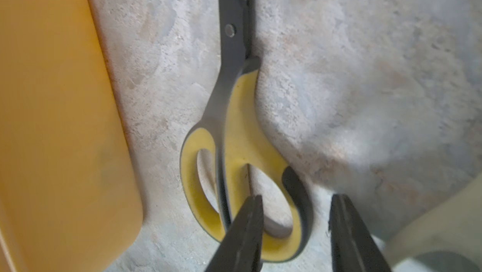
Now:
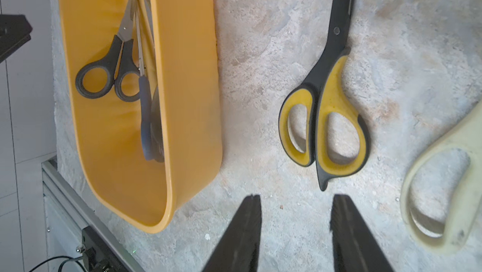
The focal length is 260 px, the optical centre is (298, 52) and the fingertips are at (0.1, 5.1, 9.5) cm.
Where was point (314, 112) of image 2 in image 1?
[219, 164]
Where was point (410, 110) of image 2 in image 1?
[367, 163]
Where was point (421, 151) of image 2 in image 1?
[393, 232]
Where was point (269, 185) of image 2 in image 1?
[199, 249]
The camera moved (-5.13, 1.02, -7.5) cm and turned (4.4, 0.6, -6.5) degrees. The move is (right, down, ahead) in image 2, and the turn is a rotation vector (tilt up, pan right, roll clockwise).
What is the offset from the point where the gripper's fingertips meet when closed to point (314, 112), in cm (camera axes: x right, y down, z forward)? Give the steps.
Match in image 1: (219, 164)
Lens distortion: small
Corrected for the turn = (219, 164) rotated by (-4.4, -0.6, 6.5) degrees = (199, 179)
Parallax in x = 199 - 314 = -115 px
Pixels from centre = 199 - 298 = -99 px
Depth = (focal length * move right - pixels from centre * move ahead) / parallax = (260 * (-5.13) - (-99) * (-7.5)) / (-115) = (-1333.8 - 742.5) / (-115) = -2076.3 / (-115) = 18.1 cm
Right of the camera ~ 1.1 cm
Down from the camera ~ 3.9 cm
Offset = (right, down, depth) - fingertips = (1.1, 3.9, 18.1) - (0.1, 5.1, 9.5) = (1.0, -1.2, 8.6) cm
Between the fingers? no
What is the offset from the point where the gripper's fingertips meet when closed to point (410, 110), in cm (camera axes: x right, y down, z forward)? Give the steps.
Match in image 1: (367, 163)
Lens distortion: small
Corrected for the turn = (367, 163) rotated by (-4.4, -0.6, 6.5) degrees = (352, 194)
Parallax in y = 194 - 110 = 84 px
Pixels from centre = 194 - 52 = 142 px
Depth = (focal length * move down - pixels from centre * move ahead) / parallax = (260 * 1.02 - 142 * (-7.5)) / 84 = (265.2 - (-1065)) / 84 = 1330.2 / 84 = 15.8 cm
Right of the camera ~ 6.8 cm
Down from the camera ~ 3.3 cm
Offset = (right, down, depth) - fingertips = (6.8, 3.3, 15.8) - (0.1, 5.1, 9.5) = (6.7, -1.8, 6.3) cm
Between the fingers? no
